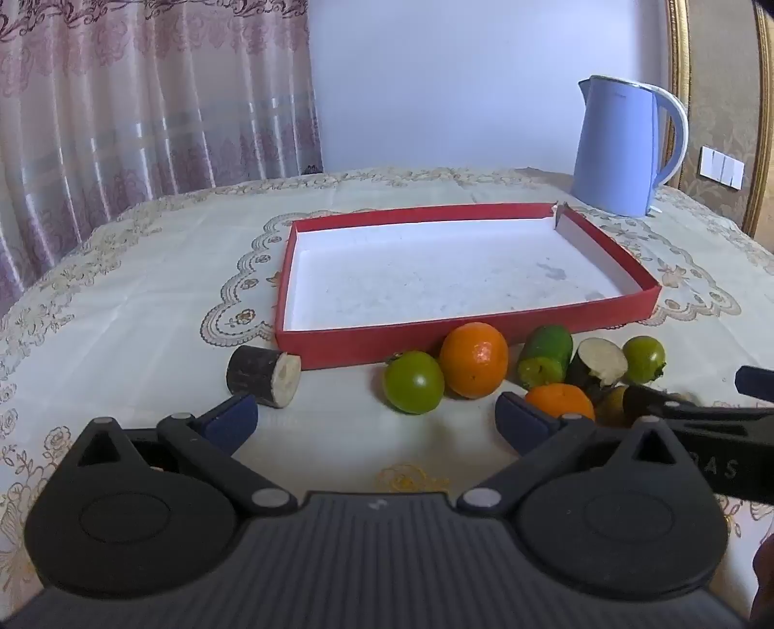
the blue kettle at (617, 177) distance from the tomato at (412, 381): 51.2 cm
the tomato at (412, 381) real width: 3.4 cm
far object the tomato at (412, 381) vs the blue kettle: The blue kettle
